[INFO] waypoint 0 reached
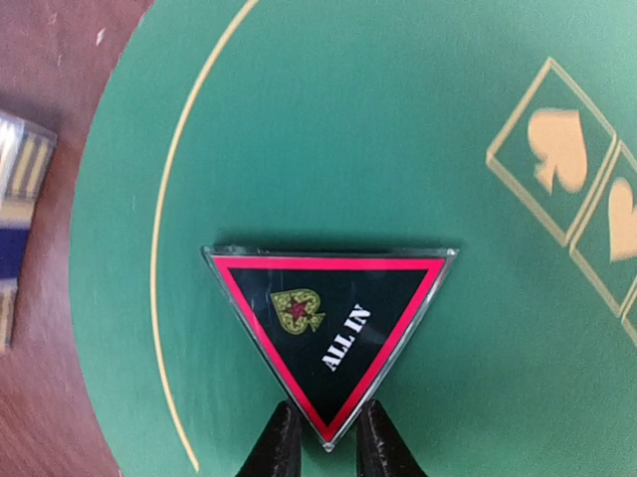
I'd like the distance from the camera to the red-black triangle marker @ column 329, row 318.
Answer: Approximately 3 inches.
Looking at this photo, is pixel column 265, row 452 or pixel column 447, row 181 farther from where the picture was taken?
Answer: Pixel column 447, row 181.
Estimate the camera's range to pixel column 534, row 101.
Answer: Approximately 4 inches.
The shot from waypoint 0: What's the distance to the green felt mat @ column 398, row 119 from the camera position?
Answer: Approximately 4 inches.
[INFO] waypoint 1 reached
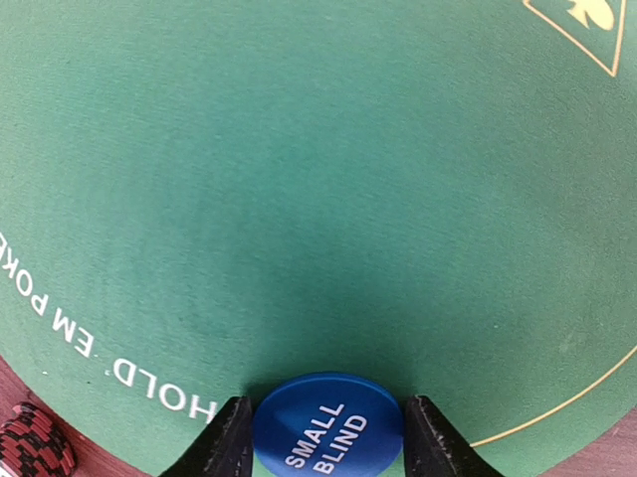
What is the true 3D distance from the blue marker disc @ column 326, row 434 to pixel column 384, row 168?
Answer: Approximately 3 inches.
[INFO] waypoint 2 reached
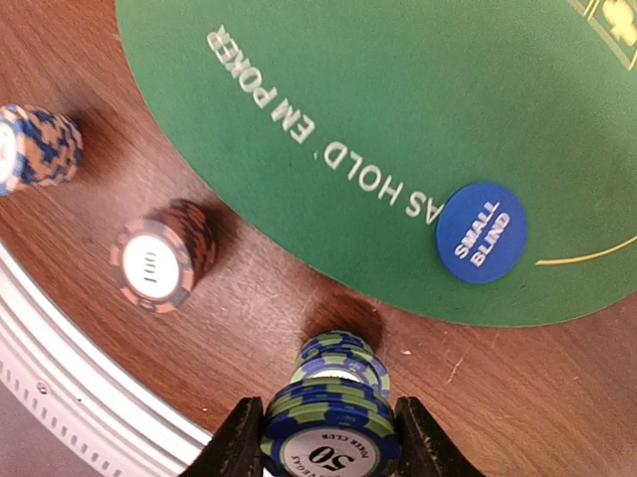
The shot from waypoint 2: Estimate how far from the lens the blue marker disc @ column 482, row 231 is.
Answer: Approximately 6 inches.
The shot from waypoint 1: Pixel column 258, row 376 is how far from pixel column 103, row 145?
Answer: Approximately 3 inches.
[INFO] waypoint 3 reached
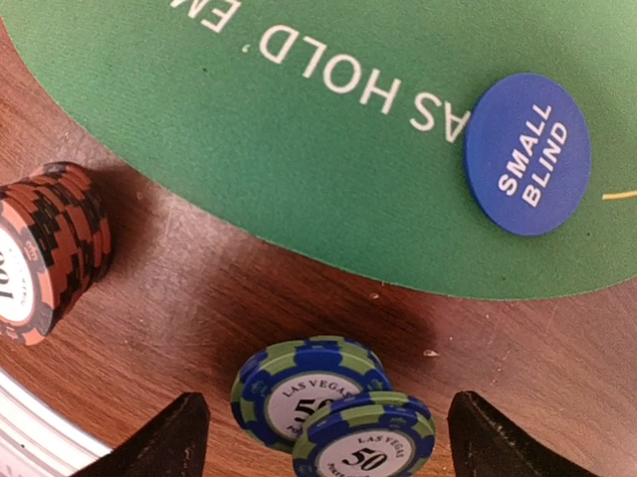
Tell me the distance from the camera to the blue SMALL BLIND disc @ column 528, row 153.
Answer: Approximately 3 inches.
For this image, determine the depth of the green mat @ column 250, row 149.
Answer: Approximately 3 inches.
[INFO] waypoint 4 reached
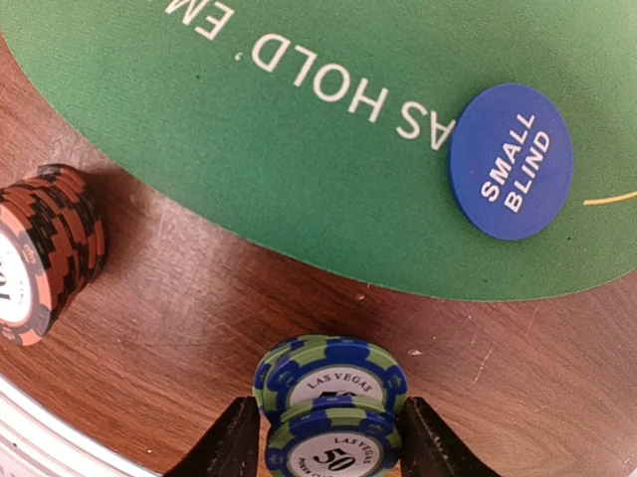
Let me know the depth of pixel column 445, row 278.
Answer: Approximately 4 inches.
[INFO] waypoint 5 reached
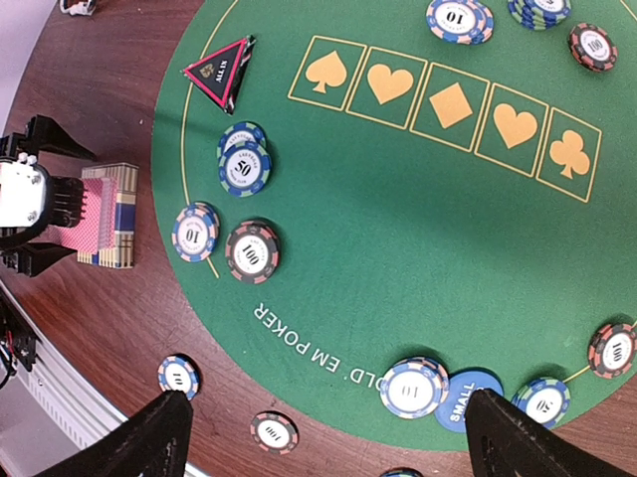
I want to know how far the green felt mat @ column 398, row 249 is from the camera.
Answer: Approximately 8 inches.
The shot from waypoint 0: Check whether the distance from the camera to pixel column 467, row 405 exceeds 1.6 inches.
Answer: Yes.
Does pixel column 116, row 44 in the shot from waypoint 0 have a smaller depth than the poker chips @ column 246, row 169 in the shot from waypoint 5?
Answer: Yes.
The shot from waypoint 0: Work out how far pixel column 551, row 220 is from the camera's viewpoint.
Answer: Approximately 4 inches.
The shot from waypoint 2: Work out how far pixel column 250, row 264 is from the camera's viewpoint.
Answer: Approximately 6 inches.
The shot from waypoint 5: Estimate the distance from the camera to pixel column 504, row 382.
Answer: Approximately 8 inches.
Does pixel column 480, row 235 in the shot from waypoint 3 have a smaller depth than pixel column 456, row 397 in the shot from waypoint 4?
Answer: Yes.
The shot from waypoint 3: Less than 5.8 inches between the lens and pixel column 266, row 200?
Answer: Yes.
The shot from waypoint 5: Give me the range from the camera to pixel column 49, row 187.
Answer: Approximately 7 inches.
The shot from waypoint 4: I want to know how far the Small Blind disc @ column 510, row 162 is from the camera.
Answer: Approximately 3 inches.
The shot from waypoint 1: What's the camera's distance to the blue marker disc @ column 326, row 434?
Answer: Approximately 3 inches.
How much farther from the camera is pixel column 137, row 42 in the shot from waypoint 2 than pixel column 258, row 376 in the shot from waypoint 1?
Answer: 2 inches.
